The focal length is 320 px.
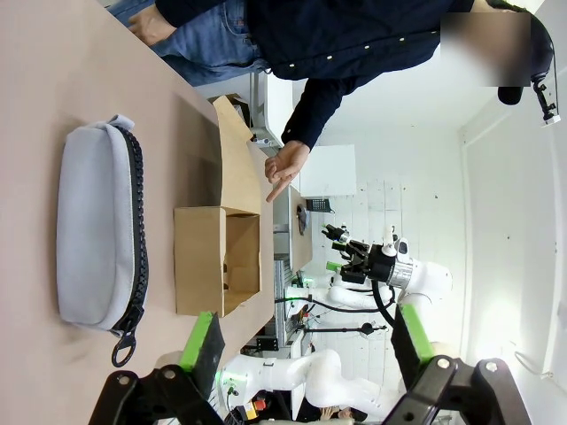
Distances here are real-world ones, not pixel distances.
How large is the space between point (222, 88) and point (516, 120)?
2387mm

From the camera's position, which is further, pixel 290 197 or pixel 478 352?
pixel 478 352

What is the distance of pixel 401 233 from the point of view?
129.50 inches

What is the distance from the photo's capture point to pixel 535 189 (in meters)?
1.83

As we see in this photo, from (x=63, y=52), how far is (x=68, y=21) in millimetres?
41

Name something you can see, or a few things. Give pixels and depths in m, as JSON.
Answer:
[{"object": "box", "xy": [222, 257], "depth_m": 0.505}]

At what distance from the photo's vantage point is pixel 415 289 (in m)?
0.75

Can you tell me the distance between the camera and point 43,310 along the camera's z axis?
0.25 metres

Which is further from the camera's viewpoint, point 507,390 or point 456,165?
point 456,165

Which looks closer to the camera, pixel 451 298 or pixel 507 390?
pixel 507 390

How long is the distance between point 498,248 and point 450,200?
2.897ft

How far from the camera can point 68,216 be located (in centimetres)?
26.5

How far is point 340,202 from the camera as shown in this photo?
11.142 feet

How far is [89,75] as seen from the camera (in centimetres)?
30.9

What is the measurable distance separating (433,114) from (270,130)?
2.42m

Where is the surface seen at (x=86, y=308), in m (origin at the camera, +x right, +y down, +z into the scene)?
(-0.191, 0.088, 0.261)

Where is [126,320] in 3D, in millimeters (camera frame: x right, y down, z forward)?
(-157, 103, 282)

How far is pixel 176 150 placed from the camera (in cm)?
52.6
